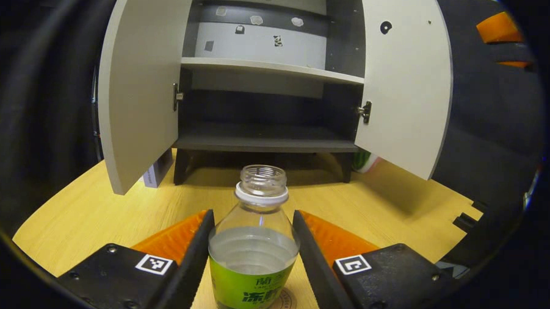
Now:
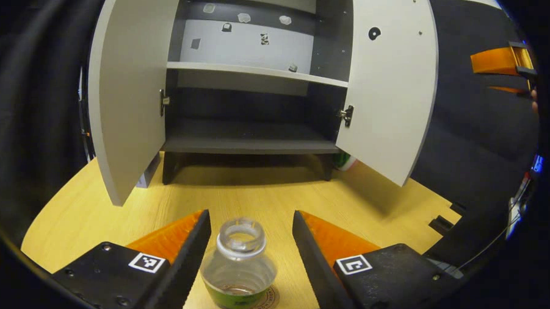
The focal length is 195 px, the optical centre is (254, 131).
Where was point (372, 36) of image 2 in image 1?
[384, 30]
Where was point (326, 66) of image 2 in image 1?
[340, 66]
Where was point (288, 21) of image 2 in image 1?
[300, 22]
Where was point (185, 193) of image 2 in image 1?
[197, 194]
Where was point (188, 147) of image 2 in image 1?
[201, 144]
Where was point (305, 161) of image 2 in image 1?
[323, 164]
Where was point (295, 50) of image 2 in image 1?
[309, 51]
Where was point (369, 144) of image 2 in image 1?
[389, 140]
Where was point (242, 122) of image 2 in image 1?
[257, 124]
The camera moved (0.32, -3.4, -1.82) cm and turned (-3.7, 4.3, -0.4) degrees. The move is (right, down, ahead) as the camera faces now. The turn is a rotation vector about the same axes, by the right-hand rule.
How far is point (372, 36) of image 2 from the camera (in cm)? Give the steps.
Same point in image 1: (384, 30)
Lens distortion: too large to triangulate
Depth by eye ≈ 34.8 cm
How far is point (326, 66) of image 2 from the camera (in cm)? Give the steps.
Same point in image 1: (340, 66)
Lens distortion: too large to triangulate
Depth by eye ≈ 58.9 cm
